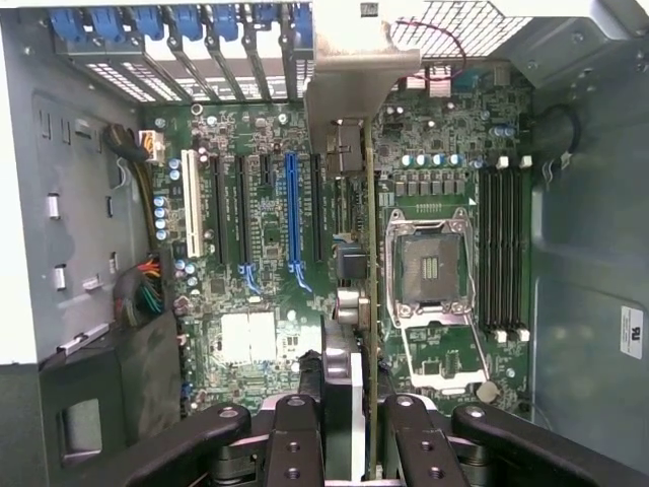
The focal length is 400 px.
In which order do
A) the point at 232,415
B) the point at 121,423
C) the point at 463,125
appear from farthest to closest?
1. the point at 463,125
2. the point at 121,423
3. the point at 232,415

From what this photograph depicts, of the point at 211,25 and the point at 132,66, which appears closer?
the point at 211,25

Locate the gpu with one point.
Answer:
(355,264)

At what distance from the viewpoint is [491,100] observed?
1.100ft

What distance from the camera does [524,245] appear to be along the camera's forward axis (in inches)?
13.65

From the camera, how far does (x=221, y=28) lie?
0.209 m

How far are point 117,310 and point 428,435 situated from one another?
0.243 meters

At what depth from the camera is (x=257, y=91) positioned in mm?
301

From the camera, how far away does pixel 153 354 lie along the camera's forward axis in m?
0.271

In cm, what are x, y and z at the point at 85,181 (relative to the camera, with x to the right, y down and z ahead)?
(-14.7, -4.1, 24.4)

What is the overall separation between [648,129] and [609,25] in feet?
0.199

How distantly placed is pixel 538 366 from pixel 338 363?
299 mm

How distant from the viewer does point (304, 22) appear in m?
0.208

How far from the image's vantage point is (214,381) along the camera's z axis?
344mm

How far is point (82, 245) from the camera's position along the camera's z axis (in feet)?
0.783

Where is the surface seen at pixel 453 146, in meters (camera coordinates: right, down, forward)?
(0.110, -0.086, 0.337)

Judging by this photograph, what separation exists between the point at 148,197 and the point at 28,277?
14.5 centimetres

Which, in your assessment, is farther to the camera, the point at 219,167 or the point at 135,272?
the point at 219,167
